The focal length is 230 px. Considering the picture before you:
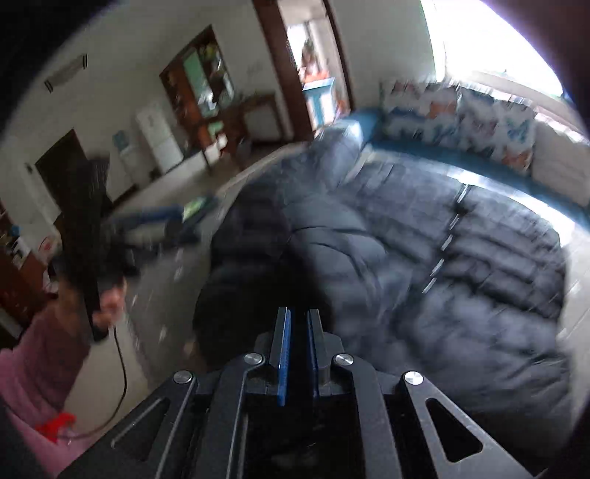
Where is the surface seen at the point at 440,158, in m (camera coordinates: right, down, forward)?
(0.846, -0.540, 1.040)

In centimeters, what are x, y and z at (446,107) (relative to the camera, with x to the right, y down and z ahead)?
(98.4, -94.5, 100.2)

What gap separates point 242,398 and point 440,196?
0.389m

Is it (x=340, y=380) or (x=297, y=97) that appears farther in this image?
(x=297, y=97)

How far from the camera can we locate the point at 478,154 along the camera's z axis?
1.011 meters

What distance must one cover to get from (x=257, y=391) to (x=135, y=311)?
1.332 feet

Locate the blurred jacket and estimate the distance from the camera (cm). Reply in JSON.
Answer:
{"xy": [460, 258], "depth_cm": 22.5}

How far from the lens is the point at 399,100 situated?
3.869ft

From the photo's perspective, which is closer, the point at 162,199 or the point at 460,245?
the point at 460,245

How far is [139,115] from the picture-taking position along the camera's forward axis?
2430 mm

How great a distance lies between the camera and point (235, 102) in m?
1.991

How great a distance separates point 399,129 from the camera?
4.258 feet

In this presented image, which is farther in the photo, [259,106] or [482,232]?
[259,106]

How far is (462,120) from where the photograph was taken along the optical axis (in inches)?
38.46

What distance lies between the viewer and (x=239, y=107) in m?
1.872

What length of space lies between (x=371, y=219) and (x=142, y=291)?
0.441 meters

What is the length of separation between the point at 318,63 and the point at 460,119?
2.713 metres

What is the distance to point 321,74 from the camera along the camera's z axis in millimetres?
2436
